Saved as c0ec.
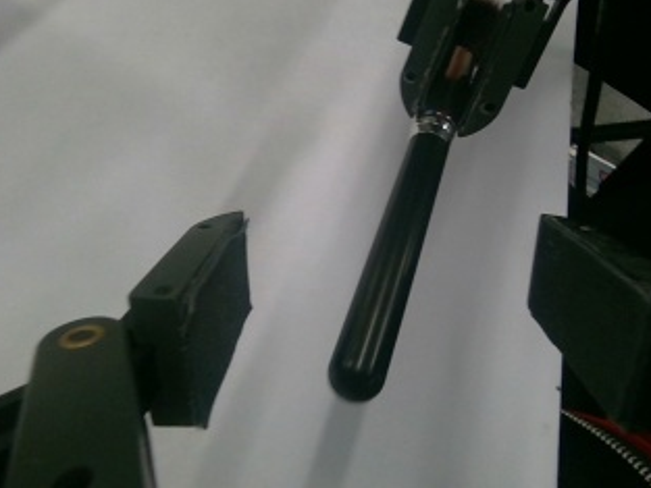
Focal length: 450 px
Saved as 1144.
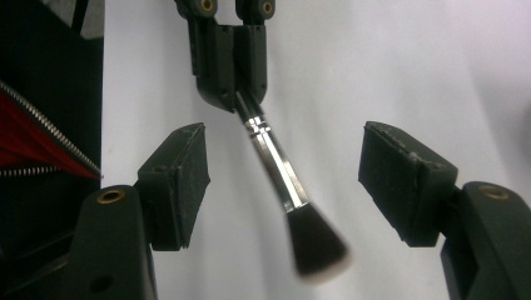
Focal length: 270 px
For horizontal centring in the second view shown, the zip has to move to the right.
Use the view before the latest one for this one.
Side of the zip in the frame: right.
